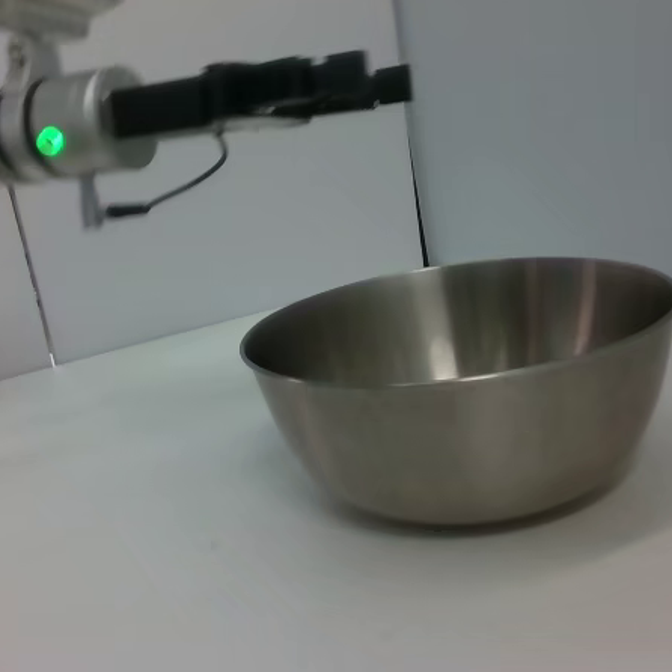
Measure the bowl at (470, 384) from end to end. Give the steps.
Physical size ≈ 18.9 cm
Endpoints: (275, 419), (665, 370)
Apparent size = √((665 - 275)² + (419 - 370)²) = 393 px
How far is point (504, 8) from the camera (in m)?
0.772
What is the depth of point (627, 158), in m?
0.695
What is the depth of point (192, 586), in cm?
44.3
